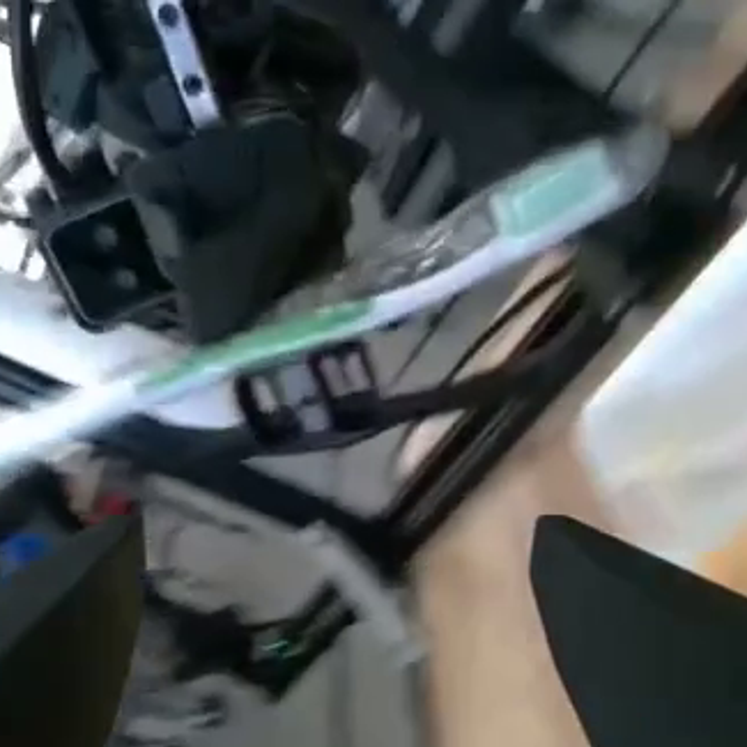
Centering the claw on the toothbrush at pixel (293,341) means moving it 0 centimeters to the left and 1 centimeter up.
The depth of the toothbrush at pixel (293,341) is 18 centimeters.
